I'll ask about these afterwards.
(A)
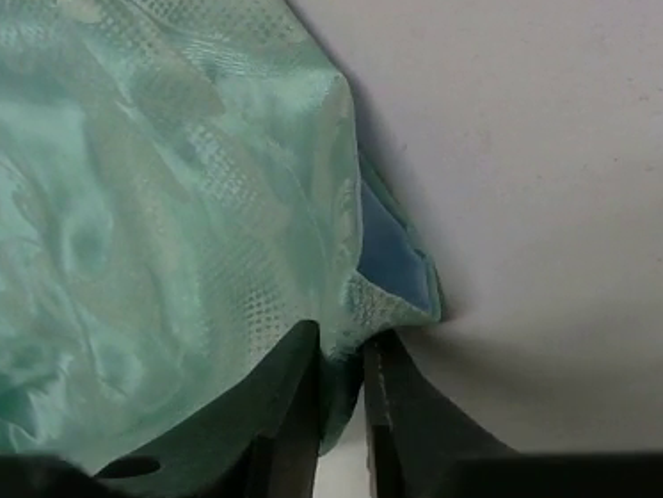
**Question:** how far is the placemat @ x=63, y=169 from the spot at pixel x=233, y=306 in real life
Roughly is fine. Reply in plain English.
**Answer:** The vector from the spot at pixel x=233, y=306 to the placemat @ x=63, y=169 has a length of 0.07 m.

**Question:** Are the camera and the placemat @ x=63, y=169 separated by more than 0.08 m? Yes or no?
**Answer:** Yes.

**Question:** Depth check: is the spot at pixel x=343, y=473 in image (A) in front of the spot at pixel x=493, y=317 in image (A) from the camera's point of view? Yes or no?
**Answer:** No.

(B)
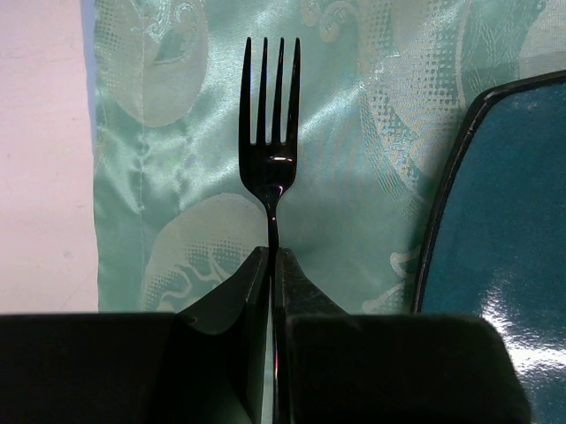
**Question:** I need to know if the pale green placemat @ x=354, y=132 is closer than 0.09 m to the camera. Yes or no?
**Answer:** No.

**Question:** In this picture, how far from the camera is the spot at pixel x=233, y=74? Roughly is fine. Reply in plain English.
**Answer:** As far as I can tell, the spot at pixel x=233, y=74 is 0.16 m from the camera.

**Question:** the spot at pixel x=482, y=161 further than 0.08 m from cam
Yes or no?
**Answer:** Yes.

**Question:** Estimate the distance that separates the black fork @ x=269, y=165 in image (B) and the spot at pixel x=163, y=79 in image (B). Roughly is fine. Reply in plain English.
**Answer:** The direct distance between the black fork @ x=269, y=165 in image (B) and the spot at pixel x=163, y=79 in image (B) works out to 0.08 m.

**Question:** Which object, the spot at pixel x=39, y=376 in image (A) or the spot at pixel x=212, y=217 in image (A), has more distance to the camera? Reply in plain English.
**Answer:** Of the spot at pixel x=39, y=376 in image (A) and the spot at pixel x=212, y=217 in image (A), the one farther from the camera is the spot at pixel x=39, y=376 in image (A).

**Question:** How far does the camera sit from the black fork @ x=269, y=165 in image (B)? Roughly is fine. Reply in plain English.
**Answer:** Along the camera's viewing axis, the black fork @ x=269, y=165 in image (B) is 0.14 m out.

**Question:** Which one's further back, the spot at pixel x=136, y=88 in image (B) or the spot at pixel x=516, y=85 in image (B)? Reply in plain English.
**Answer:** Checking the spot at pixel x=136, y=88 in image (B) against the spot at pixel x=516, y=85 in image (B), the farther from the camera turns out to be the spot at pixel x=136, y=88 in image (B).

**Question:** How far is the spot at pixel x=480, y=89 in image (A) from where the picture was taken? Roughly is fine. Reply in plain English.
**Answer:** The distance between the lens and the spot at pixel x=480, y=89 in image (A) is 0.12 m.

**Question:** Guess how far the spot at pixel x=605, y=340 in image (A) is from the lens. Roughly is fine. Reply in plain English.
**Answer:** The spot at pixel x=605, y=340 in image (A) sits 0.11 m from the camera.

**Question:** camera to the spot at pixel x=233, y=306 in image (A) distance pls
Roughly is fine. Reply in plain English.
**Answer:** The estimated depth of the spot at pixel x=233, y=306 in image (A) from the camera is 0.17 m.

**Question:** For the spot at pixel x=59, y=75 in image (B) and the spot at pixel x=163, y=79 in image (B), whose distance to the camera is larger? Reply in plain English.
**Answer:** Between the spot at pixel x=59, y=75 in image (B) and the spot at pixel x=163, y=79 in image (B), the more distant from the lens is the spot at pixel x=59, y=75 in image (B).

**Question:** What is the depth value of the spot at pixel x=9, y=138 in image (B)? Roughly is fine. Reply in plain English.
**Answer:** Relative to the camera, the spot at pixel x=9, y=138 in image (B) sits at a depth of 0.22 m.

